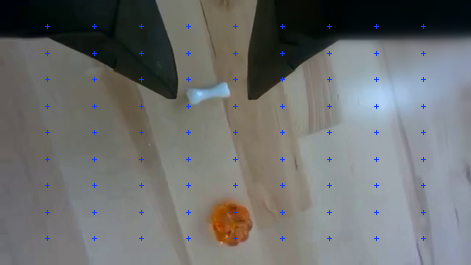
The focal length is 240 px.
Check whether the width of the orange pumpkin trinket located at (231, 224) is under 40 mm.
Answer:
yes
